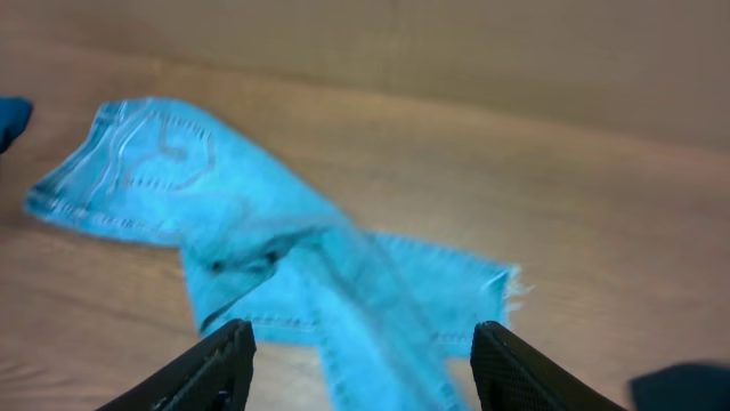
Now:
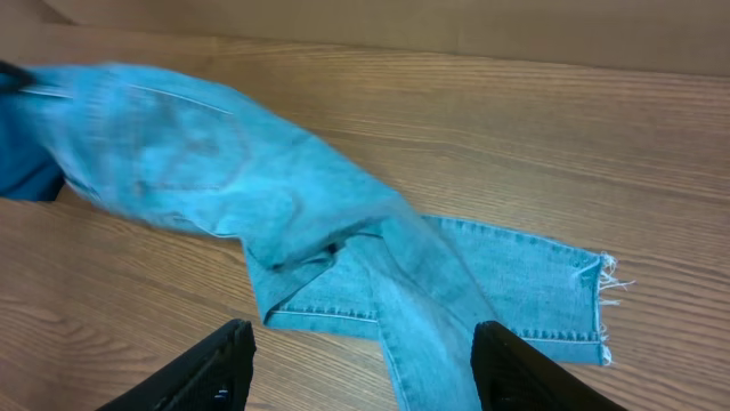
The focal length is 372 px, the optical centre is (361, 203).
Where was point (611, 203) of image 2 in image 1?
[514, 223]
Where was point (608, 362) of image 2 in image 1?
hidden
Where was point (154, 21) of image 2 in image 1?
[94, 36]
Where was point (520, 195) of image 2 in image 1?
[442, 215]
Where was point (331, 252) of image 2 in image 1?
[271, 261]
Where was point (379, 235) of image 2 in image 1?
[320, 246]
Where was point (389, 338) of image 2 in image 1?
[326, 344]
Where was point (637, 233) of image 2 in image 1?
[533, 247]
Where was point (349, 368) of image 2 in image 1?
[286, 376]
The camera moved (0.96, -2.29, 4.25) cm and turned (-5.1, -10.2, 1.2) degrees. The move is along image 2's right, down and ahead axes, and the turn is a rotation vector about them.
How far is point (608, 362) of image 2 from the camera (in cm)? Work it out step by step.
Match in image 1: hidden, so can't triangulate
Depth by eye ~ 38.7 cm
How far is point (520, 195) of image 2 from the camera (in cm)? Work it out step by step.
Match in image 1: (442, 215)
Lens distortion: small
Without the rotation = (442, 215) rotated by (5.1, 10.2, -1.2) degrees = (515, 179)
Shift in y = 179 - 195 = -16 px
Pixels from centre = 179 - 203 = -24 px
Depth = (focal length * move down - pixels from centre * move ahead) / shift = (372 * (-2.29) - (-24) * 4.25) / (-16) = (-851.88 - (-102)) / (-16) = -749.88 / (-16) = 46.9 cm
